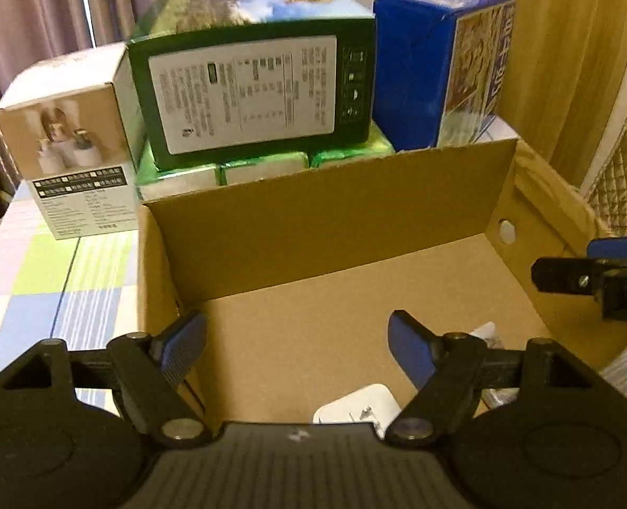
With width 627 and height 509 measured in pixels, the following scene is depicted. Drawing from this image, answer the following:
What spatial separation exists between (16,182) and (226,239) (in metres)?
1.48

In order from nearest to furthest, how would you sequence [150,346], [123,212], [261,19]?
[150,346], [261,19], [123,212]

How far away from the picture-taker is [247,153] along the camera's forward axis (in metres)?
0.34

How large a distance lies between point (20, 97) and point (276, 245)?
0.29 metres

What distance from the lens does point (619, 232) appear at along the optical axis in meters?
0.72

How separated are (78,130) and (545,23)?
0.74m

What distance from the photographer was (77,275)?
0.37m

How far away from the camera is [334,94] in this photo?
0.32 m

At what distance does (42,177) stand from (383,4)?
0.39m

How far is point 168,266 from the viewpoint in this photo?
0.902ft

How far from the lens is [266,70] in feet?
0.94

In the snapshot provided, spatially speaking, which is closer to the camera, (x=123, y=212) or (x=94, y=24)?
(x=123, y=212)

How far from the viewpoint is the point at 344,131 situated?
0.35 meters

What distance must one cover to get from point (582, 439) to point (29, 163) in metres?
0.45

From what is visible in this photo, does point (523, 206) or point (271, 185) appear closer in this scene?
point (271, 185)

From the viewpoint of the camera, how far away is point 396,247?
0.38 metres

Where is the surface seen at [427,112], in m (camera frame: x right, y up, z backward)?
(0.120, 0.146, -0.379)

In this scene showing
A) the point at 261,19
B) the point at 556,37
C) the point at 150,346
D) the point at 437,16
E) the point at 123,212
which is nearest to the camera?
the point at 150,346

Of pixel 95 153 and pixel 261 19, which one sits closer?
pixel 261 19

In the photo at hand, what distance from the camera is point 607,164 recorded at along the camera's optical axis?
723 millimetres

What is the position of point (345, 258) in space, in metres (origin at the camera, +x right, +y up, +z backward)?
(0.030, -0.004, -0.368)

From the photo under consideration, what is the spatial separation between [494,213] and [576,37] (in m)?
0.52

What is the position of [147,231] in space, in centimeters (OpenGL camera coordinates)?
(-10.8, 1.4, -24.0)
